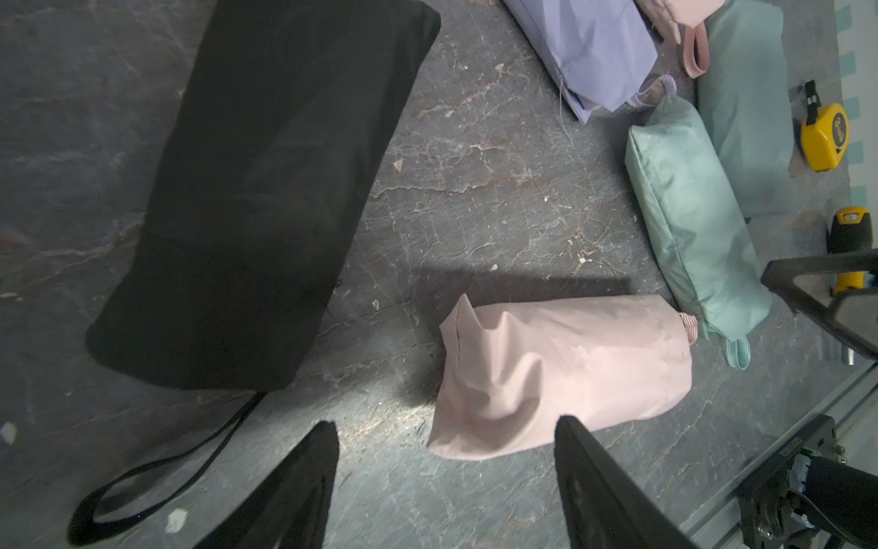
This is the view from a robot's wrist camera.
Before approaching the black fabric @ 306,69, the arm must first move 0.05 metres to the left and 0.10 metres up.
